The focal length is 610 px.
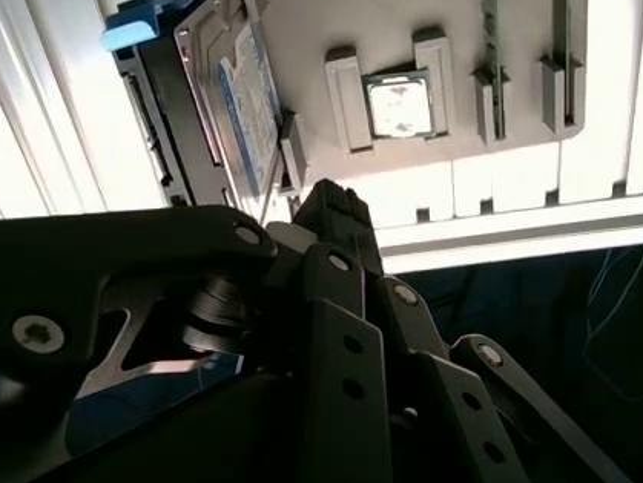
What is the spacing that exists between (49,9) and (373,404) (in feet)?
1.086

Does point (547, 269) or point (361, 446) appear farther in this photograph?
point (547, 269)

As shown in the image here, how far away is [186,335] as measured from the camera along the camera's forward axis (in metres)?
0.107

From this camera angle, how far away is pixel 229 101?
0.234 metres

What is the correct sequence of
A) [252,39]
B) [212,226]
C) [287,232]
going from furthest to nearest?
1. [252,39]
2. [287,232]
3. [212,226]

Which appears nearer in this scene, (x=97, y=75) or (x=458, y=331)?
(x=97, y=75)

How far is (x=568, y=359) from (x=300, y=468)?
163.5cm

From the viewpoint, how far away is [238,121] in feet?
0.800

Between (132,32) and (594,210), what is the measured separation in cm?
31.5

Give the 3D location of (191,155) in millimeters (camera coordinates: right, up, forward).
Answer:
(-45, 29, 208)

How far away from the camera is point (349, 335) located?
98 millimetres

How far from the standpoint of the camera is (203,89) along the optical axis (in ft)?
0.664

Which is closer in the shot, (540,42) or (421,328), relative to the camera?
(421,328)

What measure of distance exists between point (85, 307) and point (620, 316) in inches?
63.32

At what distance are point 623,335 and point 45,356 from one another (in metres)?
1.657

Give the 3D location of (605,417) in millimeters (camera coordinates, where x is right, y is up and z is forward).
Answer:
(771, -481, 1658)

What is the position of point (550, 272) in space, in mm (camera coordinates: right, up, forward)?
(525, -72, 1417)

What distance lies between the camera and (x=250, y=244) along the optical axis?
0.112m

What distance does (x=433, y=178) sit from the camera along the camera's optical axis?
38.2 centimetres

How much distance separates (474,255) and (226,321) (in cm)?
32.0

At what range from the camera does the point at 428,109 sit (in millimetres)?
339

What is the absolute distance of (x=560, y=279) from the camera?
4.685 ft

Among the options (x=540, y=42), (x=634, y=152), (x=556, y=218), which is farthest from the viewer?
(x=556, y=218)
